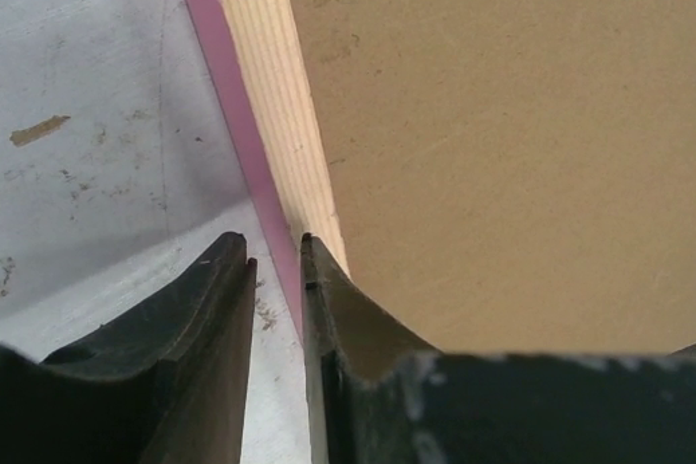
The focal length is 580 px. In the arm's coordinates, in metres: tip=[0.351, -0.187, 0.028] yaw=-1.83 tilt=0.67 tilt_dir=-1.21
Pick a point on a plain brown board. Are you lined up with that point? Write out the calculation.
Plain brown board: at (578, 12)
Going straight down, the gripper lands at: (237, 211)
Error right in the picture ≈ 0.117 m
Error up in the picture ≈ 0.044 m
Picture right, in the arm's axes = (cos(yaw), sin(yaw)) = (cos(-1.83), sin(-1.83)) = (-0.256, -0.967)
Picture up, in the arm's axes = (-sin(yaw), cos(yaw)) = (0.967, -0.256)
Move = error right × picture right + error up × picture up = 0.117 × (-0.256, -0.967) + 0.044 × (0.967, -0.256) = (0.013, -0.124) m
New position = tip + move = (0.351, -0.187) + (0.013, -0.124) = (0.364, -0.311) m
Length of the move = √(0.013² + (-0.124)²) = 0.125 m
Lined up (within 0.02 m)? 0.125 ≥ 0.02, so no
